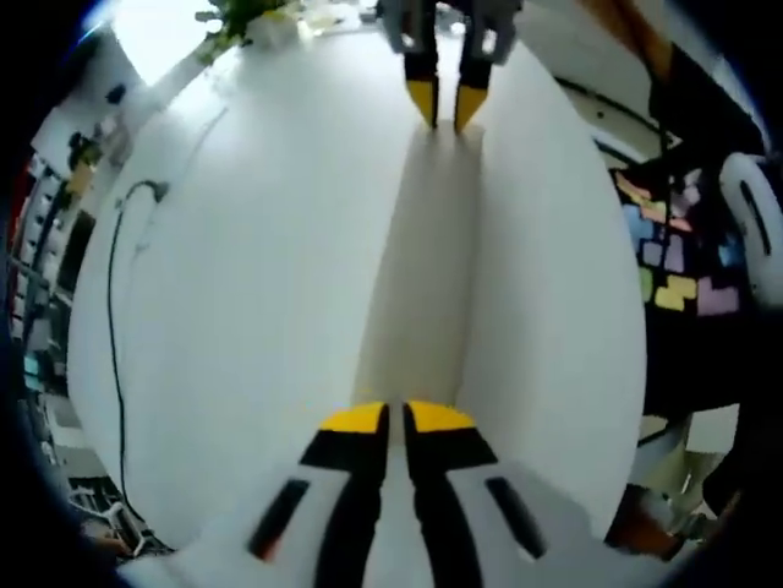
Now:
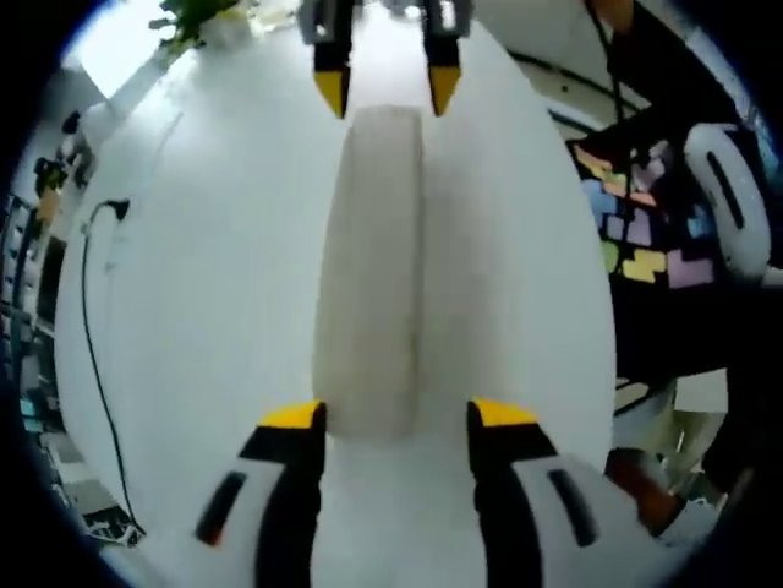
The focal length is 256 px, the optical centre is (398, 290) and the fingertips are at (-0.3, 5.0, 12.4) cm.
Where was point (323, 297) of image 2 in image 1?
[380, 297]
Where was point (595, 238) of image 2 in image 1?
[632, 263]
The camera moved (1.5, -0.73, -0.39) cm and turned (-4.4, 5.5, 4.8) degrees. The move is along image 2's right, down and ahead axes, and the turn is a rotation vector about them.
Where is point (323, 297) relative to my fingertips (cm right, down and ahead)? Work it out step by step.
Match in image 1: (380, 297)
Lens distortion: too large to triangulate
Depth ≈ 14.4 cm
Right of the camera = (x − centre x) × depth / focal length = (323 − 398) × 14.4 / 256 = -4.2 cm
Down from the camera = (y − centre y) × depth / focal length = (297 − 290) × 14.4 / 256 = 0.4 cm
Offset = (right, down, depth) − fingertips = (-4.2, 0.4, 14.4) − (-0.3, 5.0, 12.4) = (-3.9, -4.6, 2.0) cm
Between the fingers? no
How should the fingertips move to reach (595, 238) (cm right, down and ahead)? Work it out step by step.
Match in image 1: (632, 263)
Lens distortion: too large to triangulate
Depth ≈ 17.1 cm
Right of the camera ≈ 17.2 cm
Down from the camera ≈ -4.5 cm
Offset = (right, down, depth) − fingertips = (17.2, -4.5, 17.1) − (-0.3, 5.0, 12.4) = (17.5, -9.5, 4.7) cm
Between the fingers? no
